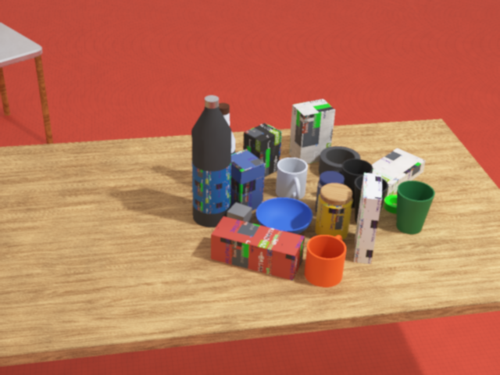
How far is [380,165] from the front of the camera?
1866 mm

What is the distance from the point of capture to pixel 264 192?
71.32 inches

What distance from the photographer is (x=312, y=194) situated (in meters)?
1.812

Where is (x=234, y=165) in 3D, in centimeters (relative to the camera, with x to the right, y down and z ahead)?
(-3.5, -5.1, 168.0)

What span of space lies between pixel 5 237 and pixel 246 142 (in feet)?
2.032

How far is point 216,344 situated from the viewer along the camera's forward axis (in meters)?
2.263

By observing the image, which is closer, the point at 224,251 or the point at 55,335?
the point at 55,335

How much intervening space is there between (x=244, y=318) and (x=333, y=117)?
0.658m

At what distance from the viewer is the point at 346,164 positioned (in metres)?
1.772

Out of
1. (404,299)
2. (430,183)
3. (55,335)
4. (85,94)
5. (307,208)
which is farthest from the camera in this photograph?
(85,94)

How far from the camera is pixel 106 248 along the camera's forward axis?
161.2 cm

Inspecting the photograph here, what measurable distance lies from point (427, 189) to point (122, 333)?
2.503 feet

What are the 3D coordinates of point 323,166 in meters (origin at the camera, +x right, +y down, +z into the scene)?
(0.188, -0.053, 1.858)

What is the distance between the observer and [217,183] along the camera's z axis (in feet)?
5.311

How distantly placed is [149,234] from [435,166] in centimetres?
79.2

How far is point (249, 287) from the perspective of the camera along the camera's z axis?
152.1 centimetres

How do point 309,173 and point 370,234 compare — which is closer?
point 370,234
